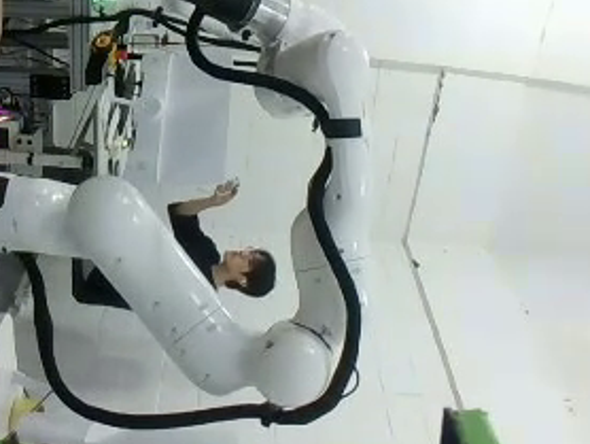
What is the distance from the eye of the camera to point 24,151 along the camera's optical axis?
3036mm

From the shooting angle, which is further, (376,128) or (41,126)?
(376,128)

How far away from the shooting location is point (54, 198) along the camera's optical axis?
1.032m

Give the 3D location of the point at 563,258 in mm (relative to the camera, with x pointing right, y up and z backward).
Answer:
(1914, -248, -5254)

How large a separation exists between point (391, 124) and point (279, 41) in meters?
3.846

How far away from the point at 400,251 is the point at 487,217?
2.133 ft

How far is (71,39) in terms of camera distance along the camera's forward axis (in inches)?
102.18

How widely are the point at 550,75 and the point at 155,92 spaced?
9.632ft

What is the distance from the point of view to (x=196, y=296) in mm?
1038

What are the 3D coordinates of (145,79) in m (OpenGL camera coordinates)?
(-0.566, 0.548, -2.880)

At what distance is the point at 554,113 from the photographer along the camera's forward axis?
483.8 cm

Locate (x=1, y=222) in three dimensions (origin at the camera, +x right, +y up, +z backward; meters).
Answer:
(-0.408, 0.001, -1.017)

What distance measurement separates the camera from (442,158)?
494.4 cm

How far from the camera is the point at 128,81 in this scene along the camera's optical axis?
9.679 ft

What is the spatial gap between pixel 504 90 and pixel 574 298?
1.412m

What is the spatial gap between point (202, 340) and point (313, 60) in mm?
410

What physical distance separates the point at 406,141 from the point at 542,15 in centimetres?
118.6

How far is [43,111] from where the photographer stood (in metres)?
2.886

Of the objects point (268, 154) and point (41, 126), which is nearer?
point (41, 126)

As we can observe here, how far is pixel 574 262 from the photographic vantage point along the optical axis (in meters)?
5.233
